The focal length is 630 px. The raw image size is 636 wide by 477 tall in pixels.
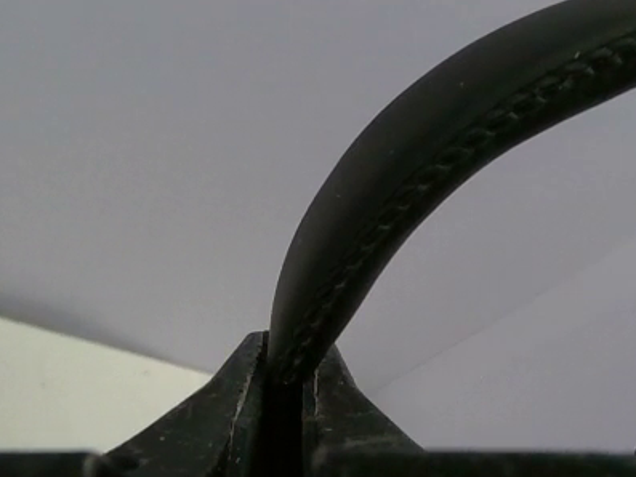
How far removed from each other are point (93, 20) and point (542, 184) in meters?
0.484

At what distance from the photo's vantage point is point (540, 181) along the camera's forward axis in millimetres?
692

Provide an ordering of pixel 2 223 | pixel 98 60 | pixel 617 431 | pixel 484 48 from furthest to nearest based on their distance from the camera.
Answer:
1. pixel 617 431
2. pixel 2 223
3. pixel 98 60
4. pixel 484 48

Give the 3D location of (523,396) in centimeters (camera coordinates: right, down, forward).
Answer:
(27.5, 21.1, 83.0)

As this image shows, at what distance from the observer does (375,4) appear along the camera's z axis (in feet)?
1.623

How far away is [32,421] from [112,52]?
0.371 m

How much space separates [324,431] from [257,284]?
63.8 centimetres

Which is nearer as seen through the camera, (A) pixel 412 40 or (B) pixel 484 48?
(B) pixel 484 48

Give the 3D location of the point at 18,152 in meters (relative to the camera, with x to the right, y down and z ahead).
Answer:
(-0.247, -0.070, 0.519)

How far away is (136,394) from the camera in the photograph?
0.720 m

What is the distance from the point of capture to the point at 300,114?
1.817ft

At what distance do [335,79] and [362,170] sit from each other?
45.0cm

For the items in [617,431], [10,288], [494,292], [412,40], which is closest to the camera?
[412,40]

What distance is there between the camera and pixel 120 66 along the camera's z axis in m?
0.482

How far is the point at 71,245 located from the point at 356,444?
584mm

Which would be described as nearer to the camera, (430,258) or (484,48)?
(484,48)

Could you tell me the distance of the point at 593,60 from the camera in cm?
9.0

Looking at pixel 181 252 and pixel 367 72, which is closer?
pixel 367 72

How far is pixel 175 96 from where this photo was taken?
20.22 inches

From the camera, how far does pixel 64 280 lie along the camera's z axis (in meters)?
0.646

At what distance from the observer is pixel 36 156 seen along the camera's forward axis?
526 millimetres

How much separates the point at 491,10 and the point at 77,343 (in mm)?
544

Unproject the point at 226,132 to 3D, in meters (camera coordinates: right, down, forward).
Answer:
(-0.079, -0.091, 0.550)
